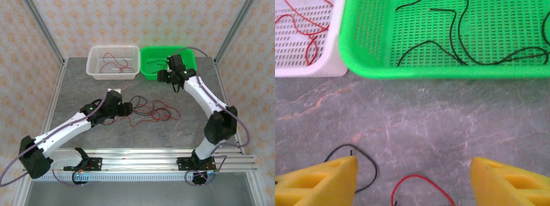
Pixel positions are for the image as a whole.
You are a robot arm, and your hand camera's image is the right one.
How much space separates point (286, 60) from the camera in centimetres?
37.3

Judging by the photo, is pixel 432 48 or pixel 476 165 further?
pixel 432 48

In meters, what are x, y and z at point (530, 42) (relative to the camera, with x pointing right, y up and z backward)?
(0.201, 0.102, -0.288)

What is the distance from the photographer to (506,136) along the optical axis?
0.266 meters

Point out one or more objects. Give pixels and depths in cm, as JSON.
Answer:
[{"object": "green basket", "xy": [425, 73], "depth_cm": 21.0}]

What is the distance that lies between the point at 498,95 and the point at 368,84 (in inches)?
9.35

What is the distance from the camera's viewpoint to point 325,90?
0.344 m

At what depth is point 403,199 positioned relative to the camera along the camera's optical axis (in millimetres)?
271

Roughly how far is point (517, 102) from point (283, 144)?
1.455 ft

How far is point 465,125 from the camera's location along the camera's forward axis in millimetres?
281

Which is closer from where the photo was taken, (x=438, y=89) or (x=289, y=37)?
(x=438, y=89)

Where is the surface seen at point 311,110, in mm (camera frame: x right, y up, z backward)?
(-208, -19, -339)

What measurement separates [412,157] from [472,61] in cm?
19.8

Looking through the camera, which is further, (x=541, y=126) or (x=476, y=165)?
(x=541, y=126)

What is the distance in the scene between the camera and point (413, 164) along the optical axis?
28.1 cm

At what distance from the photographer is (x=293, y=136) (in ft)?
1.094

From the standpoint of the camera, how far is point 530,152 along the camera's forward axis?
255 mm

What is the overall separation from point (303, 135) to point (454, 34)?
1.163ft
